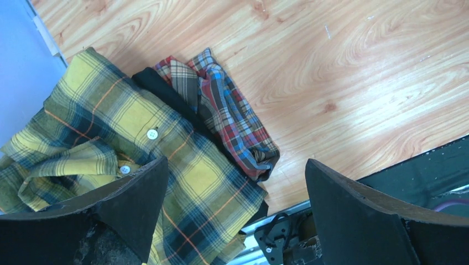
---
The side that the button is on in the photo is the left.
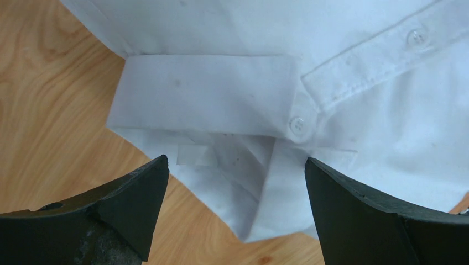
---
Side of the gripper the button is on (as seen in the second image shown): right
